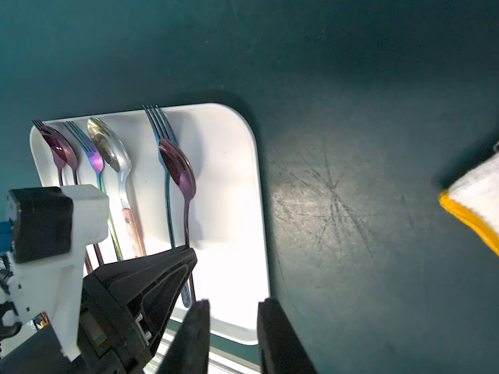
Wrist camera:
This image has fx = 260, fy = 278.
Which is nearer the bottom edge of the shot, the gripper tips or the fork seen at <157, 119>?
the gripper tips

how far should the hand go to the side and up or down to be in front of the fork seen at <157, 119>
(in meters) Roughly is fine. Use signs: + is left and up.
(+0.07, +0.03)

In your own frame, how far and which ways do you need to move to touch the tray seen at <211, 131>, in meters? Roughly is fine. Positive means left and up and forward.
(+0.02, +0.02, +0.15)

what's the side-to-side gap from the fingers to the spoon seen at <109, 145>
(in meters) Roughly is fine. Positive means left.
+0.12

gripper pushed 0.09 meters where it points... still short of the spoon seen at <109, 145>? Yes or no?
yes

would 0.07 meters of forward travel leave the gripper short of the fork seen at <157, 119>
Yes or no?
yes

